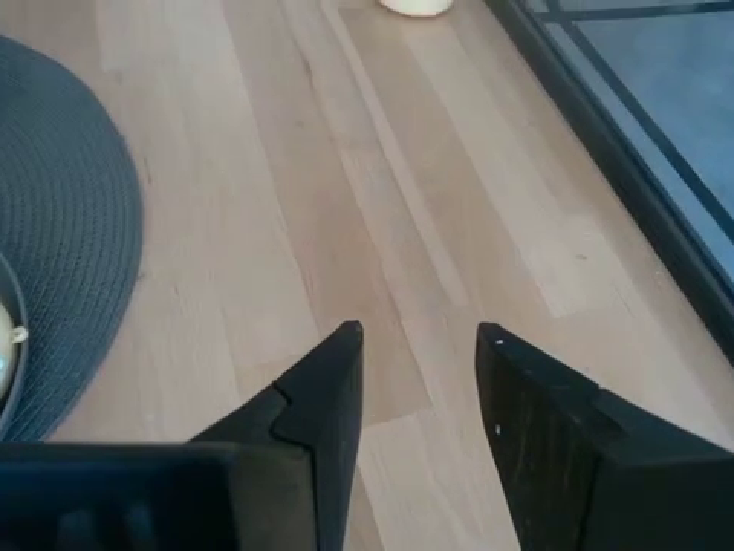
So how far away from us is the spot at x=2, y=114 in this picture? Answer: I'd say 31.2 cm.
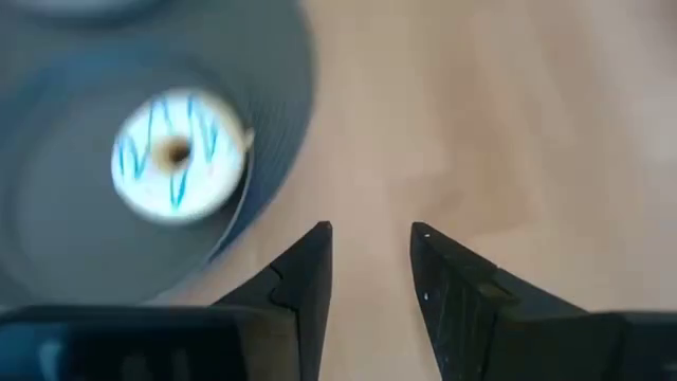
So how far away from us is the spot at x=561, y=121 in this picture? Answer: I'd say 24.7 cm.
